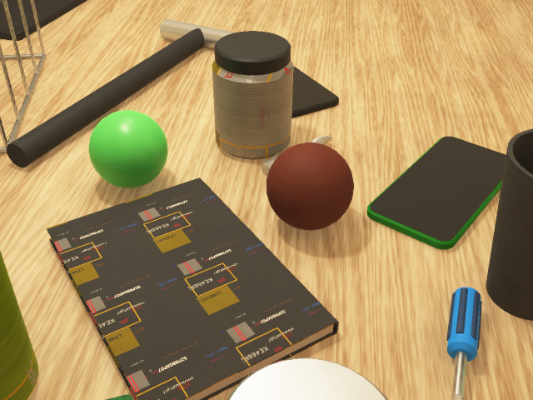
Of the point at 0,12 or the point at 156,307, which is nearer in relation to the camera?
the point at 156,307

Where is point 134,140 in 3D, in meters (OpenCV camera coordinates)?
(-0.107, -0.048, 0.493)

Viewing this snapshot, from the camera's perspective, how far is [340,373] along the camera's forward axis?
24.2 cm

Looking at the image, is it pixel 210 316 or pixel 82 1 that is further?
pixel 82 1

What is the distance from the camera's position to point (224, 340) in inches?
15.05

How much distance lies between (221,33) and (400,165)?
1.051 feet

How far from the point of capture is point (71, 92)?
684 mm

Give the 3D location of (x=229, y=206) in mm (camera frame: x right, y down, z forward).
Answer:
(-31, 5, 515)

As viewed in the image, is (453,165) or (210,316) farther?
(453,165)

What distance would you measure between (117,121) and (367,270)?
0.234m

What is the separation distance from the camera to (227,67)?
52.3cm

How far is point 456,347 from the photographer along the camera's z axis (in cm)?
37.5

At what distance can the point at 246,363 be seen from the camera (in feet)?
1.207

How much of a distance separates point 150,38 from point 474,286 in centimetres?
55.7

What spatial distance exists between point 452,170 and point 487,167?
0.109ft

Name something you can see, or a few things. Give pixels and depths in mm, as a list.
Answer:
- phone (440,192): 519 mm
- jar (252,94): 527 mm

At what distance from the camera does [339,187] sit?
45.1 cm

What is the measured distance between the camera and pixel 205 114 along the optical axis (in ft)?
2.114
